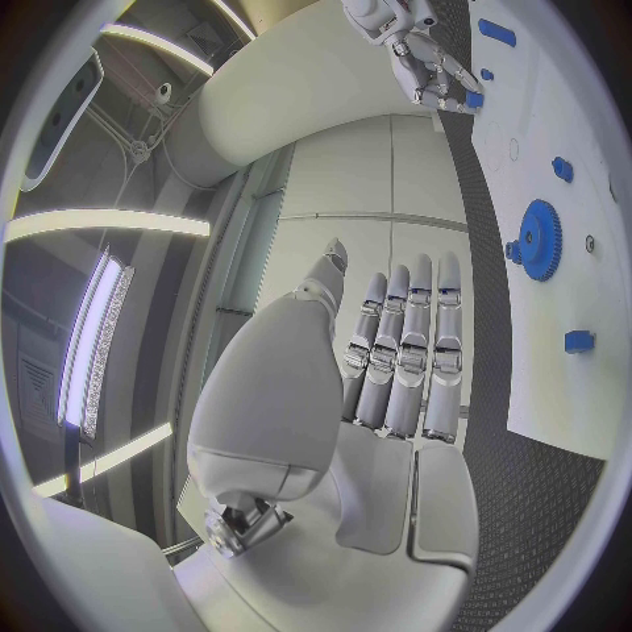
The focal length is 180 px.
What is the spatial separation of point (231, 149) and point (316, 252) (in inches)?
44.56

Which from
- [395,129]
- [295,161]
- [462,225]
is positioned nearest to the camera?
[462,225]

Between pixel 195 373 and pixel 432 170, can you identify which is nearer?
pixel 432 170

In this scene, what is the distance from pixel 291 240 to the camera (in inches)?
50.94

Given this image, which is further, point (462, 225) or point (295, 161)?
point (295, 161)

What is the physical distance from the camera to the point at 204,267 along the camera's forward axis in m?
1.534

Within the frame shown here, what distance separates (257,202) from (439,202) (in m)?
1.921

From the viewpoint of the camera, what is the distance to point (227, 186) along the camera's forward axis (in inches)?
64.03

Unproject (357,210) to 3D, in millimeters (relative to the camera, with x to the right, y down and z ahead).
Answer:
(265, -604, 1134)

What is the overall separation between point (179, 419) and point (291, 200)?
80.46 inches

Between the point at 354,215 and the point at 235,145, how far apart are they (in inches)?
45.63

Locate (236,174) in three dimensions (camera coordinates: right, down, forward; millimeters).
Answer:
(-924, -1286, 1616)

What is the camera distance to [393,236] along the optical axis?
1.026 meters

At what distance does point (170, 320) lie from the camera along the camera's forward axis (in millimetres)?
1453

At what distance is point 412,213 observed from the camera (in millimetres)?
993

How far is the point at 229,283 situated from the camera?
6.086ft

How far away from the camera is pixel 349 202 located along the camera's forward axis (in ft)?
3.825

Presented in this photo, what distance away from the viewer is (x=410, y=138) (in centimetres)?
105.6

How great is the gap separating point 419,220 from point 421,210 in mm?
71

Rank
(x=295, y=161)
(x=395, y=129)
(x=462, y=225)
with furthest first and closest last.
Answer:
(x=295, y=161), (x=395, y=129), (x=462, y=225)

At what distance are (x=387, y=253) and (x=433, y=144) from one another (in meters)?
0.935

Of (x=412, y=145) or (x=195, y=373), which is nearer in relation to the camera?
(x=412, y=145)

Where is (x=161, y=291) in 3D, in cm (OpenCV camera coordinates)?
(-157.1, -21.4, 135.6)
